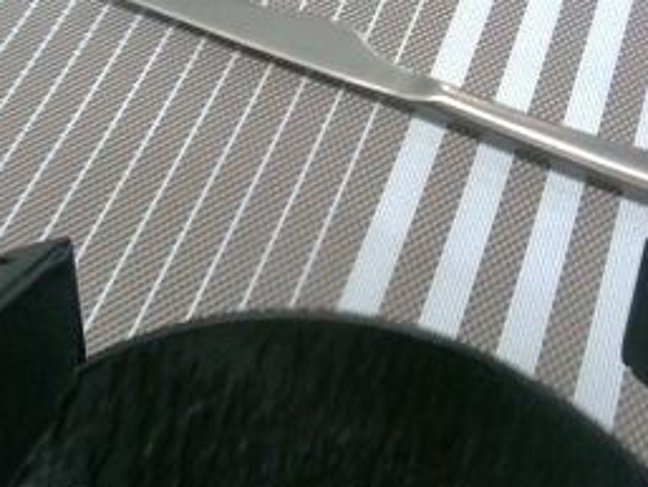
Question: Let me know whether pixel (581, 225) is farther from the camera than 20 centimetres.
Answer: No.

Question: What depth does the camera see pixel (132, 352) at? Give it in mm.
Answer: About 128 millimetres.

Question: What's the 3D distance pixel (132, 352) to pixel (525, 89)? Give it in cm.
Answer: About 14.5 centimetres.

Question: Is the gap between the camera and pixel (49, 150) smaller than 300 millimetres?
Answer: Yes.

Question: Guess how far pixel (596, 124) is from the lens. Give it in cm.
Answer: About 17.8 centimetres.

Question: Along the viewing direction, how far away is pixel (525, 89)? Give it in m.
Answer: About 0.181 metres.

